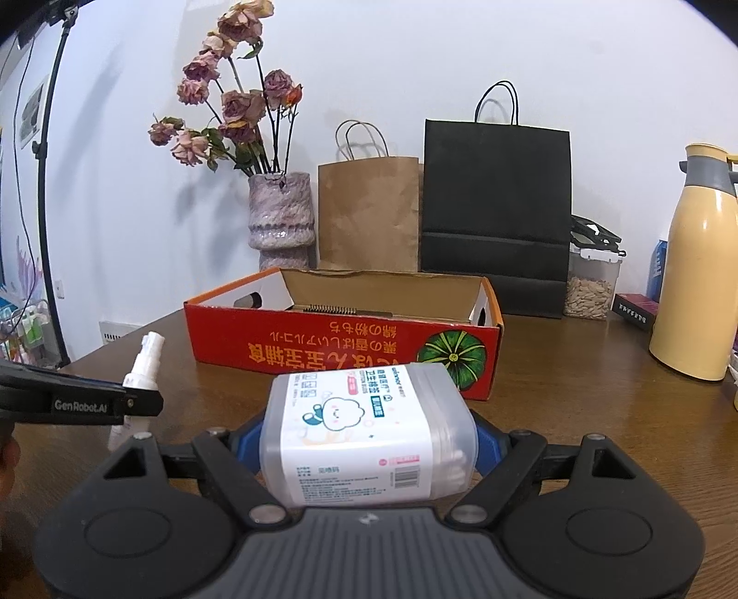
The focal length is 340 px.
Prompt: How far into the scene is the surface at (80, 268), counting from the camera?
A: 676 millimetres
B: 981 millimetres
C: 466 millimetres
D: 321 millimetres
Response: B

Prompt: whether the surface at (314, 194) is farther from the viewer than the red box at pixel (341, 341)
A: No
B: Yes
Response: B

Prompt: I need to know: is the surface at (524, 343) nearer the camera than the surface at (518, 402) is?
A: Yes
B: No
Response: B

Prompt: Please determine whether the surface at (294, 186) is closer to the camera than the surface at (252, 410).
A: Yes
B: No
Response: B

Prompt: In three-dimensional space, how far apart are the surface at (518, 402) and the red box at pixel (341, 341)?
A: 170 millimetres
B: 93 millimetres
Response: A

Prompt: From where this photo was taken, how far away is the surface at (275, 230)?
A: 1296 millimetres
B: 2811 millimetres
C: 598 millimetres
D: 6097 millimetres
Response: C

